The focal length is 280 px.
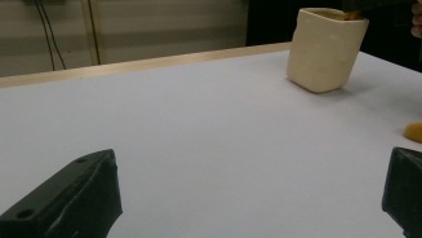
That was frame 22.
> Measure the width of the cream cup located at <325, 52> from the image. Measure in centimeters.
I'd estimate 9.8 cm.
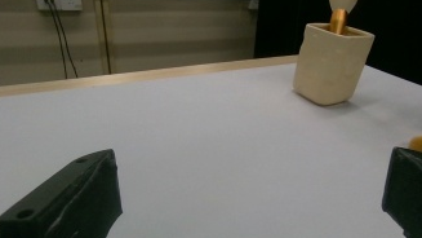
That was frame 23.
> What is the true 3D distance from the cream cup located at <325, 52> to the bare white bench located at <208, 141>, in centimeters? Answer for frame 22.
About 22.4 cm.
